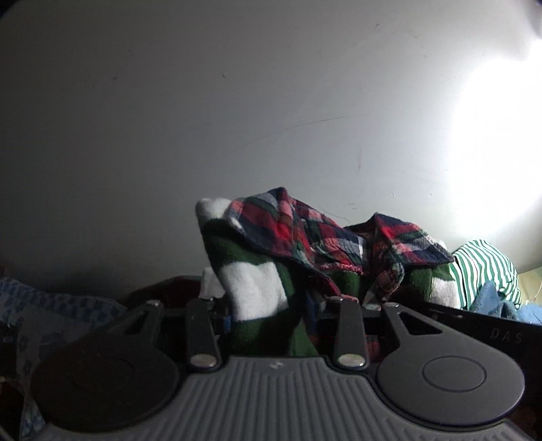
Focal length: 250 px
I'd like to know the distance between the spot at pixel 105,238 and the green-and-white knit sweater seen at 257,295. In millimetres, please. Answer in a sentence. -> distance from the spot at pixel 105,238 to the green-and-white knit sweater seen at 257,295 is roughly 392 millimetres
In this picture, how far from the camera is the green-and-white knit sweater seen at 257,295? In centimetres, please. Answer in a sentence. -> The green-and-white knit sweater seen at 257,295 has a depth from the camera of 11.3 centimetres.
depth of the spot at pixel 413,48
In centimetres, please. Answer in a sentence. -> The spot at pixel 413,48 sits 24.9 centimetres from the camera.
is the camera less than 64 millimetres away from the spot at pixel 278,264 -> Nope.
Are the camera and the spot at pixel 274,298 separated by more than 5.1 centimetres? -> Yep.
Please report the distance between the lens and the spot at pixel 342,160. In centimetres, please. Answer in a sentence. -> The range from the camera to the spot at pixel 342,160 is 34.9 centimetres.
